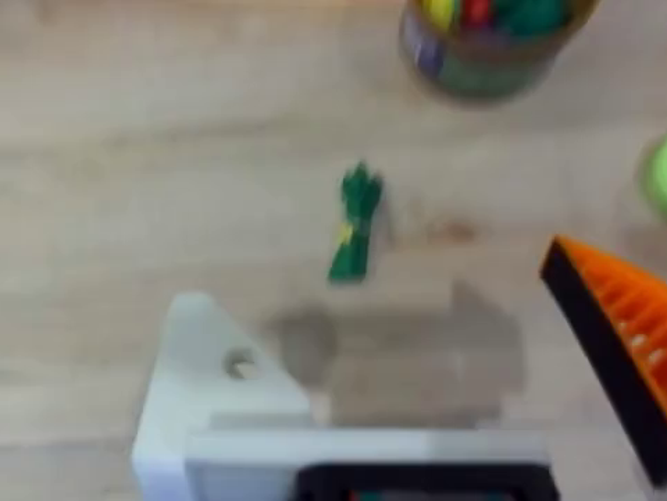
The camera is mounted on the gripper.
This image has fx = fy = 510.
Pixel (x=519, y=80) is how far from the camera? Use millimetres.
442
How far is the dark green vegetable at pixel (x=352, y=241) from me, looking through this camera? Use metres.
0.418
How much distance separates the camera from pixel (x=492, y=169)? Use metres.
0.451
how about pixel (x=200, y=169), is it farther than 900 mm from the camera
No.
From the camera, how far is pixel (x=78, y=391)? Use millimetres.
416
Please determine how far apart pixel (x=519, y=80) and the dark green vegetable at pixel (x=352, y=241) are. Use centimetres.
20.0
